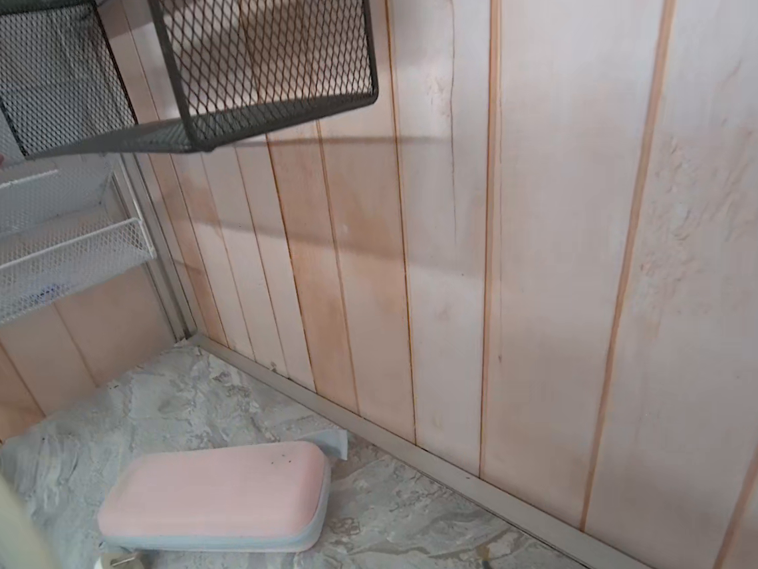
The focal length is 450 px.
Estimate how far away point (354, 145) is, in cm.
32.4
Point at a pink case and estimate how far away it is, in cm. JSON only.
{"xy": [228, 498], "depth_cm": 31.9}
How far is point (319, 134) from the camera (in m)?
0.342
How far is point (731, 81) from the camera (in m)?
0.176
